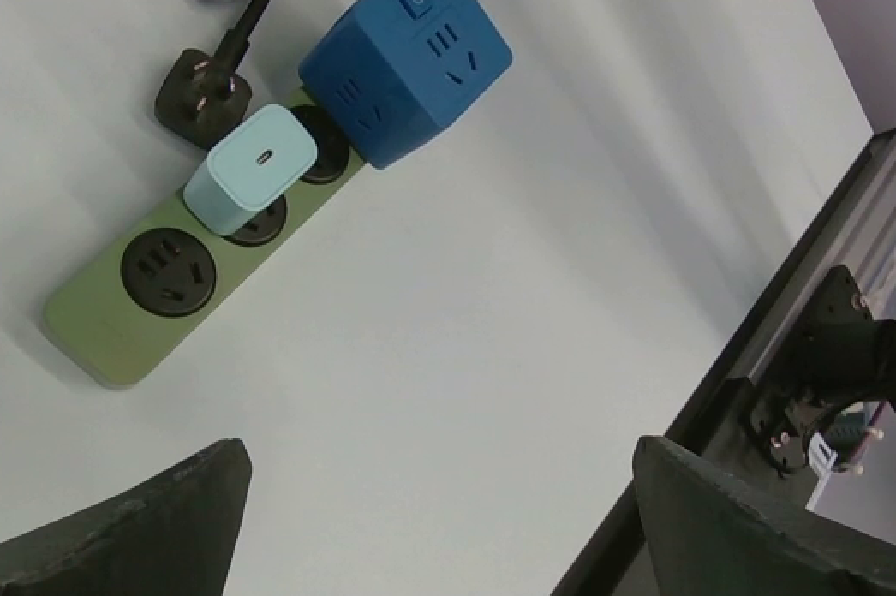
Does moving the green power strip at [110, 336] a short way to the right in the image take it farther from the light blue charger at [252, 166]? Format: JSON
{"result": "no"}
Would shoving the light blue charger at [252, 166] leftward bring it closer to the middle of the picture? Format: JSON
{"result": "no"}
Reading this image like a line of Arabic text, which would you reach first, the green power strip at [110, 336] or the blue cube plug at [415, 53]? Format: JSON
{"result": "the blue cube plug"}
